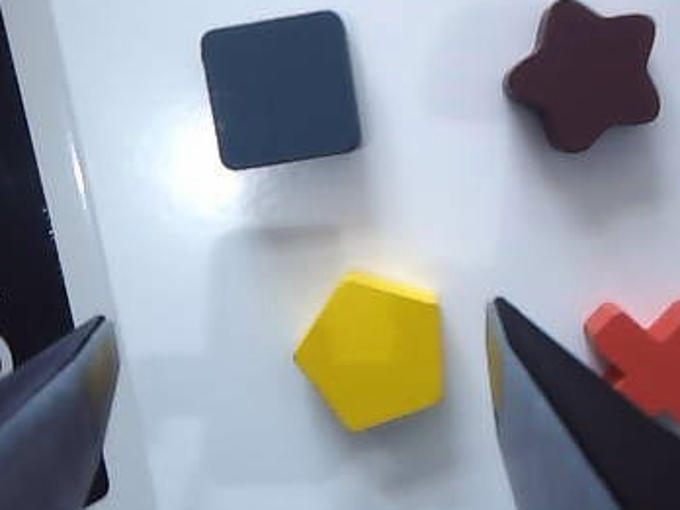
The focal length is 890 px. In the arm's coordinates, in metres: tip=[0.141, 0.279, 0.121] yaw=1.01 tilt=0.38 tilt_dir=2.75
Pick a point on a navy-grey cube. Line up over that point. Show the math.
Navy-grey cube: pixel (282, 71)
Where the gripper would land: (326, 265)
Gap right in the picture ≈ -0.013 m
Gap up in the picture ≈ 0.044 m
Picture right, in the arm's axes = (cos(yaw), sin(yaw)) = (cos(1.01), sin(1.01)) = (0.532, 0.847)
Picture up, in the arm's axes = (-sin(yaw), cos(yaw)) = (-0.847, 0.532)
Move = gap right × picture right + gap up × picture up = -0.013 × (0.532, 0.847) + 0.044 × (-0.847, 0.532) = (-0.044, 0.012) m
New position = tip + move = (0.141, 0.279) + (-0.044, 0.012) = (0.097, 0.291) m
Length of the move = √((-0.044)² + 0.012²) = 0.046 m
Lined up already (within 0.02 m)? 0.046 ≥ 0.02, so no
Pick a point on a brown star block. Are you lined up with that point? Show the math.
Brown star block: pixel (585, 81)
Where the gripper would land: (326, 265)
Gap right in the picture ≈ 0.053 m
Gap up in the picture ≈ 0.046 m
Picture right, in the arm's axes = (cos(yaw), sin(yaw)) = (cos(1.01), sin(1.01)) = (0.532, 0.847)
Picture up, in the arm's axes = (-sin(yaw), cos(yaw)) = (-0.847, 0.532)
Move = gap right × picture right + gap up × picture up = 0.053 × (0.532, 0.847) + 0.046 × (-0.847, 0.532) = (-0.011, 0.069) m
New position = tip + move = (0.141, 0.279) + (-0.011, 0.069) = (0.130, 0.348) m
Length of the move = √((-0.011)² + 0.069²) = 0.070 m
Lined up (within 0.02 m)? 0.070 ≥ 0.02, so no
